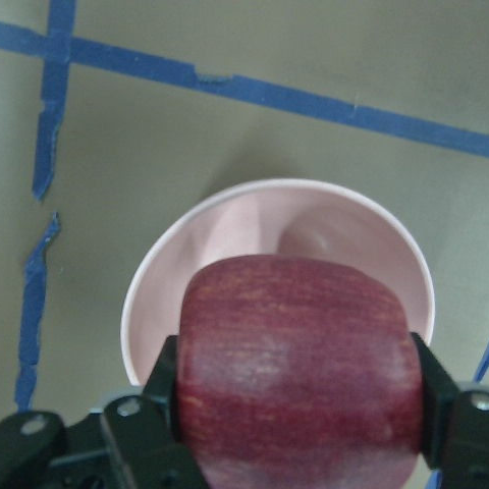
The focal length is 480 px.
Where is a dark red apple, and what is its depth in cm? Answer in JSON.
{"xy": [300, 376], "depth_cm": 11.9}
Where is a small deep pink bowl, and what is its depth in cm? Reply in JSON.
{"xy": [285, 216], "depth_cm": 21.8}
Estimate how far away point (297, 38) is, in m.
0.197
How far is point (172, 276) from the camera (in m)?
0.206
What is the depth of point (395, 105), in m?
0.211
